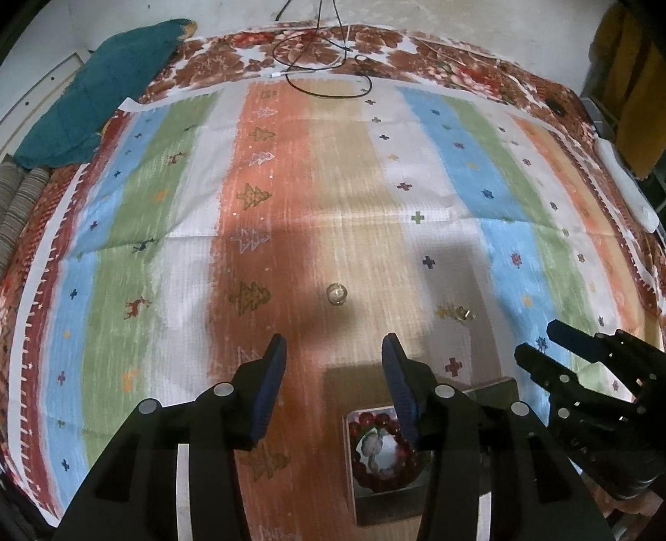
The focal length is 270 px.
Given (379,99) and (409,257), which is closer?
(409,257)

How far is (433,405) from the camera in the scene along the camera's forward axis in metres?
0.072

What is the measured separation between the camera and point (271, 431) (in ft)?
0.614

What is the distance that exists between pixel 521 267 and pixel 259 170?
1.248ft

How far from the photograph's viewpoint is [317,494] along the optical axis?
0.544 ft

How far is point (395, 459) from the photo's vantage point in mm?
188

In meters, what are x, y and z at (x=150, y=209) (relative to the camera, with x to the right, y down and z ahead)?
(-0.250, -0.086, 0.294)

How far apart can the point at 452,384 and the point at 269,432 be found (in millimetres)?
179

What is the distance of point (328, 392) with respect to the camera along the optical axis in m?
0.216

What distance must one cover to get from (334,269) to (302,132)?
243 millimetres

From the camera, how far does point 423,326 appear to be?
0.253 metres

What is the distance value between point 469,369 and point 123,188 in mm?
539

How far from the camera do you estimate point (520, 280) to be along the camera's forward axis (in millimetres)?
284

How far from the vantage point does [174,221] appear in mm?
286

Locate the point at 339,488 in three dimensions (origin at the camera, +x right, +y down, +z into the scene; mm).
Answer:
(5, 187, 171)

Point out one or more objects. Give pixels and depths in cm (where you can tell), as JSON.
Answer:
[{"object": "red bead bracelet", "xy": [372, 423]}, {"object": "striped cloth", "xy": [200, 199], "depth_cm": 30.1}, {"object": "ring", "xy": [336, 292]}]

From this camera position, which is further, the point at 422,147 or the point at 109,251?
the point at 422,147

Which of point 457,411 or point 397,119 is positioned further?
point 397,119
